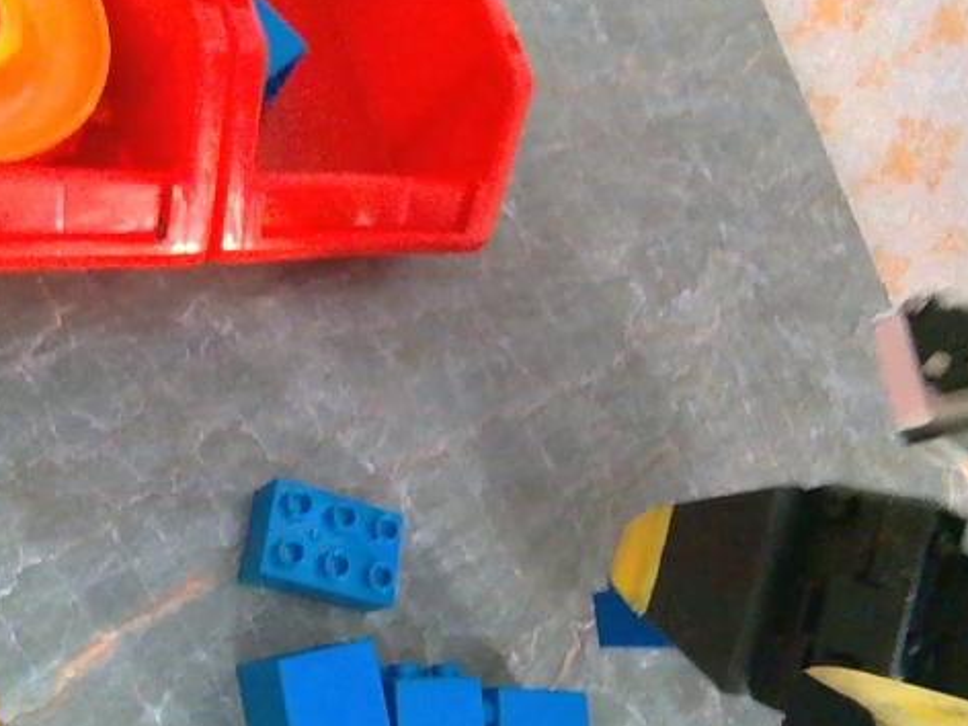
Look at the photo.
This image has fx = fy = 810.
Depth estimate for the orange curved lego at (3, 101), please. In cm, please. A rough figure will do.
23
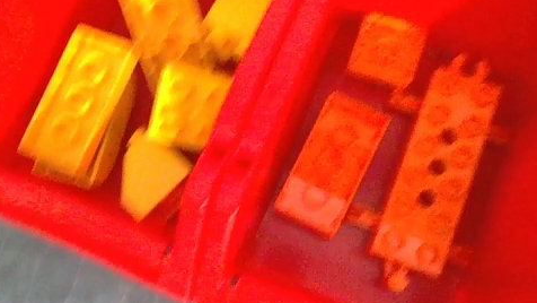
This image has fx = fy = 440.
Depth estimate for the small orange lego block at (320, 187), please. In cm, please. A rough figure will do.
21
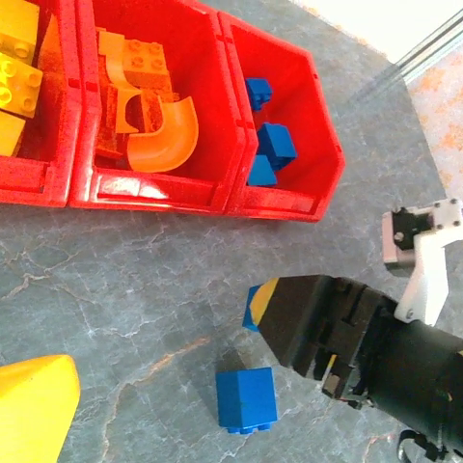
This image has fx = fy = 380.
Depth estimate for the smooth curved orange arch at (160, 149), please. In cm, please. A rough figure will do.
30
